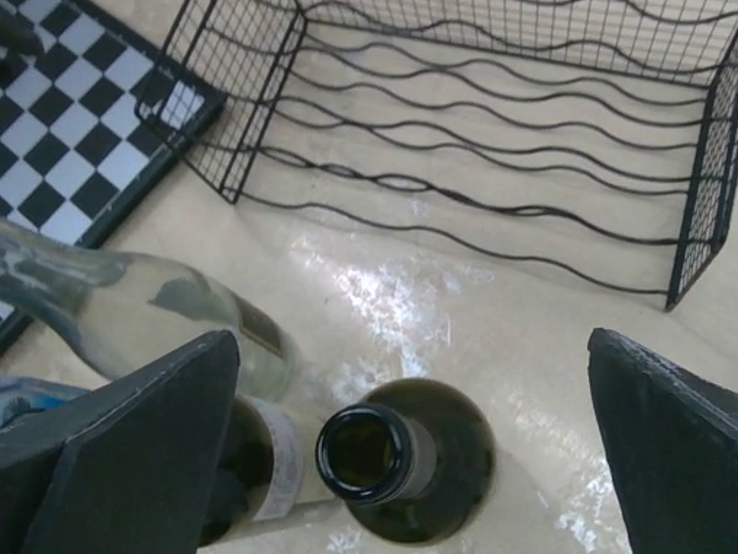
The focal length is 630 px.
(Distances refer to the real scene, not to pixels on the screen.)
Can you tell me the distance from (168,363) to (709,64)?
535 mm

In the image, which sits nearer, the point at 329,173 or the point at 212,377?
the point at 212,377

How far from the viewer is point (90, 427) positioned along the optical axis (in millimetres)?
90

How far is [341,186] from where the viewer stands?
21.17 inches

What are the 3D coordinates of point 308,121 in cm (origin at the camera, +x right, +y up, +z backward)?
(-5.3, 13.9, -56.4)

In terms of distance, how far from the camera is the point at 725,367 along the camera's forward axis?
430 mm

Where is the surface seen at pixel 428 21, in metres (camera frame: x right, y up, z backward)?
(0.055, 0.235, -0.570)

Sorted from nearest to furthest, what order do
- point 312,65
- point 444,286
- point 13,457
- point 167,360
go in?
point 13,457 → point 167,360 → point 444,286 → point 312,65

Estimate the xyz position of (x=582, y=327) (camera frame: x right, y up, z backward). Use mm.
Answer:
(159, -37, -461)

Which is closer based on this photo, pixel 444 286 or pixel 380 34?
pixel 444 286

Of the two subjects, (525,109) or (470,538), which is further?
(525,109)

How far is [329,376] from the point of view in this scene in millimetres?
491

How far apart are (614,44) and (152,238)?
434mm

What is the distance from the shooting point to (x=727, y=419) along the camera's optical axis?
8.7 centimetres

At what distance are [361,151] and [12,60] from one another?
1.202 ft

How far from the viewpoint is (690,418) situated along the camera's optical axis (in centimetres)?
9.2

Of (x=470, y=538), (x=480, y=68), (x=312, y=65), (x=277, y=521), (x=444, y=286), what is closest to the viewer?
(x=277, y=521)

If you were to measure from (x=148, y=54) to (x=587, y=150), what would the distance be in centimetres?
41.0

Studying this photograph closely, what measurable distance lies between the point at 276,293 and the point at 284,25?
10.48 inches

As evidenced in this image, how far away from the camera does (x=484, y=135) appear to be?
0.52 meters

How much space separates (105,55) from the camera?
1.995ft

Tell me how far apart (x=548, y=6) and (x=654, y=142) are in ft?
0.53

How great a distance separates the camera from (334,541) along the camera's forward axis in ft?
1.49
